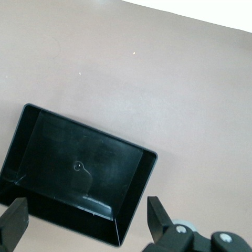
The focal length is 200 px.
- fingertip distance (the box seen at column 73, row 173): 406 mm.
